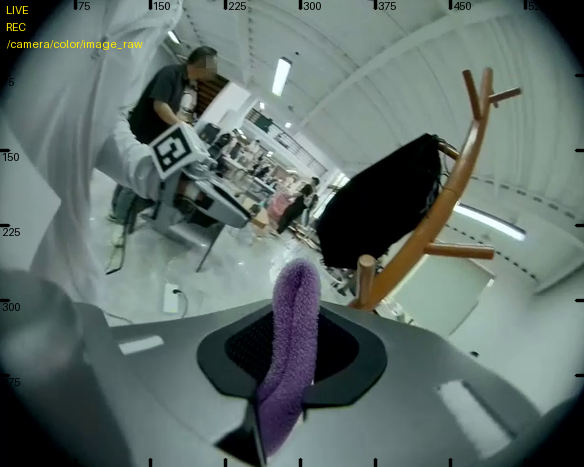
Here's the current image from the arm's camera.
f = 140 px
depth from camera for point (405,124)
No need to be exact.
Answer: In this image, the depth of point (405,124) is roughly 1.4 m.
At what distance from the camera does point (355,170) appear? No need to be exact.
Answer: Seen from the camera, point (355,170) lies at a depth of 3.6 m.
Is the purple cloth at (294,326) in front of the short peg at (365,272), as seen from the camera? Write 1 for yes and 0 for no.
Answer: 1
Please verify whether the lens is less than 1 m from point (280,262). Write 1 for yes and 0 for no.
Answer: 0
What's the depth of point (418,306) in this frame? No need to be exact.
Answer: The range from the camera to point (418,306) is 2.5 m.
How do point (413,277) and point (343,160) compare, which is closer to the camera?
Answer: Weighing point (413,277) against point (343,160) for camera distance, the nearer is point (413,277).
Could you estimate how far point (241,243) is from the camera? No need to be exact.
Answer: Seen from the camera, point (241,243) lies at a depth of 2.2 m.
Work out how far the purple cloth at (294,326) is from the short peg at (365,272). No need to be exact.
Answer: The Euclidean distance from the purple cloth at (294,326) to the short peg at (365,272) measures 0.1 m.
